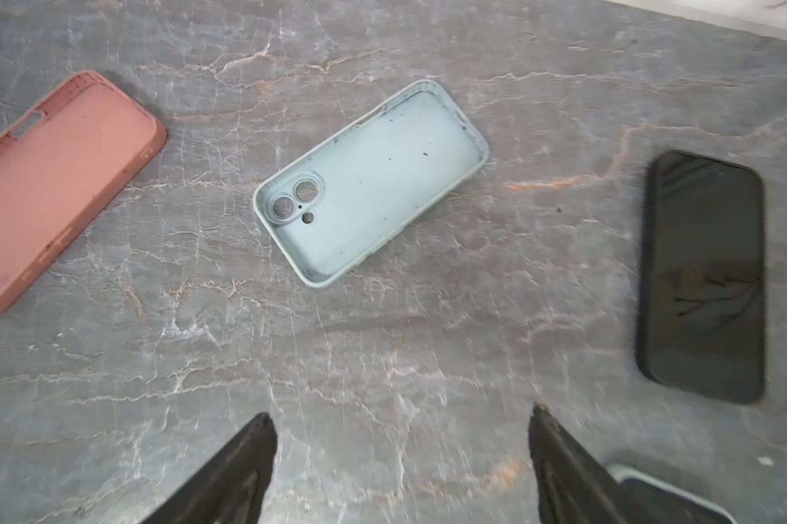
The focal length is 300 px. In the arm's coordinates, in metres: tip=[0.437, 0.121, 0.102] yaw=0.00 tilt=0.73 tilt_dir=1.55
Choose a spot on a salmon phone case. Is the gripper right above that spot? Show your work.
Salmon phone case: pixel (44, 178)
Where the gripper would land: (393, 389)
Error right in the image: about -0.226 m
Error up in the image: about 0.121 m
Image right, in the arm's axes = (cos(yaw), sin(yaw)) = (cos(0.00), sin(0.00)) = (1.000, 0.000)
Image up, in the arm's axes = (-sin(yaw), cos(yaw)) = (0.000, 1.000)
Move = error right * image right + error up * image up = -0.226 * (1.000, 0.000) + 0.121 * (0.000, 1.000) = (-0.226, 0.121) m
New position = tip + move = (0.437, 0.121) + (-0.226, 0.121) = (0.211, 0.242) m
Distance to move = sqrt((-0.226)^2 + 0.121^2) = 0.256 m
Lined up (within 0.02 m)? 0.256 >= 0.02, so no
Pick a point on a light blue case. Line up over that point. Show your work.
Light blue case: pixel (345, 196)
Where the gripper would land: (393, 389)
Error right in the image: about -0.032 m
Error up in the image: about 0.114 m
Image right, in the arm's axes = (cos(yaw), sin(yaw)) = (cos(0.00), sin(0.00)) = (1.000, 0.000)
Image up, in the arm's axes = (-sin(yaw), cos(yaw)) = (0.000, 1.000)
Move = error right * image right + error up * image up = -0.032 * (1.000, 0.000) + 0.114 * (0.000, 1.000) = (-0.032, 0.114) m
New position = tip + move = (0.437, 0.121) + (-0.032, 0.114) = (0.405, 0.235) m
Distance to move = sqrt((-0.032)^2 + 0.114^2) = 0.118 m
Lined up before the move (within 0.02 m)? 0.118 >= 0.02, so no
